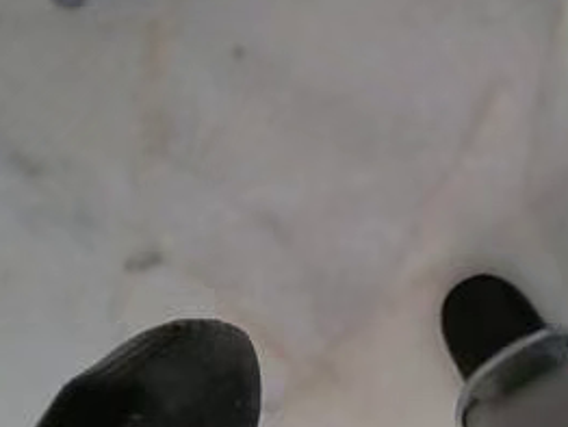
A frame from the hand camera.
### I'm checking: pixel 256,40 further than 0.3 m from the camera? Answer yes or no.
Yes

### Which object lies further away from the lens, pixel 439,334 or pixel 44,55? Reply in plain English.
Farther: pixel 44,55

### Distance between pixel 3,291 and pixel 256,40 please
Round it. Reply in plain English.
Straight line: 0.29 m.

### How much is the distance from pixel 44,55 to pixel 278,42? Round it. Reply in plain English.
Close to 0.19 m.

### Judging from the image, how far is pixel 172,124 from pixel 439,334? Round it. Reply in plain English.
0.26 m

